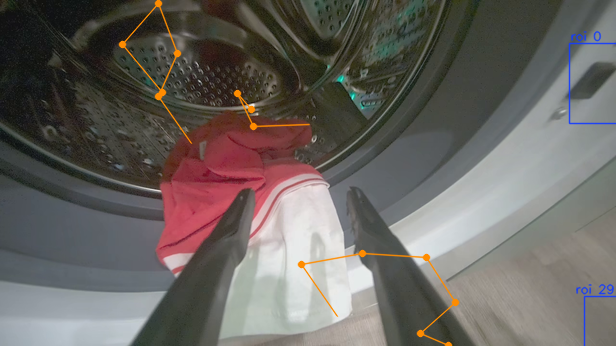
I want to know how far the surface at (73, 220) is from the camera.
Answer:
Close to 15.4 cm.
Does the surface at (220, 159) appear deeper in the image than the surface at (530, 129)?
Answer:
Yes.
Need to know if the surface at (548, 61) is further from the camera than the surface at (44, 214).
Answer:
No.
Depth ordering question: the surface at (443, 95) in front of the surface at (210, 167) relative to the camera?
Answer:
Yes.
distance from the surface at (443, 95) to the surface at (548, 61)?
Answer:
Close to 5.7 cm.
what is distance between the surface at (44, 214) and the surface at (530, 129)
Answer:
approx 29.7 cm
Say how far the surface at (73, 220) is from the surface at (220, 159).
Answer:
Around 11.2 cm.
